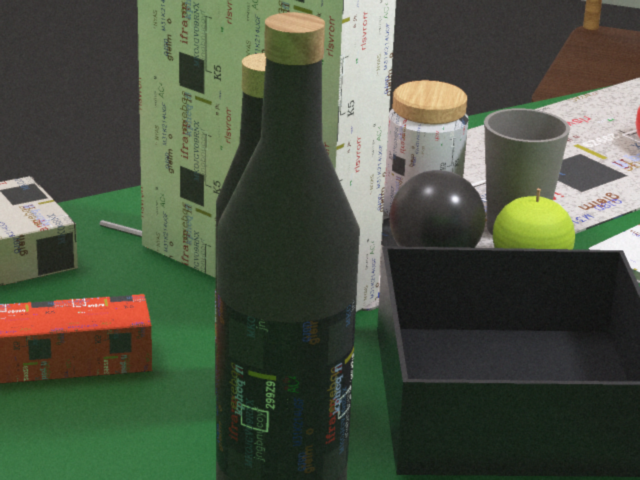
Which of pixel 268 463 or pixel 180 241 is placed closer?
pixel 268 463

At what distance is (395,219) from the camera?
116.0 centimetres

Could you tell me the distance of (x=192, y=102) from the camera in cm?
110.6

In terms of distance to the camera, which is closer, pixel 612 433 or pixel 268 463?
pixel 268 463

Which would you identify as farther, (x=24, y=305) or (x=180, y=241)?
(x=180, y=241)

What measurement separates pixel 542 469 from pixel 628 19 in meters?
3.488

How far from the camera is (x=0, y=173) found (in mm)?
3247

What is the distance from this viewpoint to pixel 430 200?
1143mm

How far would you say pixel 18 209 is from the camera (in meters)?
1.164

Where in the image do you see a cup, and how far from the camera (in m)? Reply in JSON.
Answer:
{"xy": [521, 159], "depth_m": 1.184}

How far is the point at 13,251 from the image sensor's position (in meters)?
1.131

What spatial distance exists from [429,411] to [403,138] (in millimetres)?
334

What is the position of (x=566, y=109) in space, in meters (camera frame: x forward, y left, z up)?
(1.478, -0.235, 0.124)

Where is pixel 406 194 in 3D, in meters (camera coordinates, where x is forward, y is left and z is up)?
(1.156, -0.065, 0.034)

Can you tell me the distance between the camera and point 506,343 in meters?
1.085

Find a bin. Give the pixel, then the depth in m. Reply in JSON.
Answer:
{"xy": [511, 339], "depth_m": 1.090}

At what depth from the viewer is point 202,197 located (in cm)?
113.4

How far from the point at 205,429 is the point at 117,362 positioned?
0.088 m

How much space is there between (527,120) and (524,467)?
0.372 meters
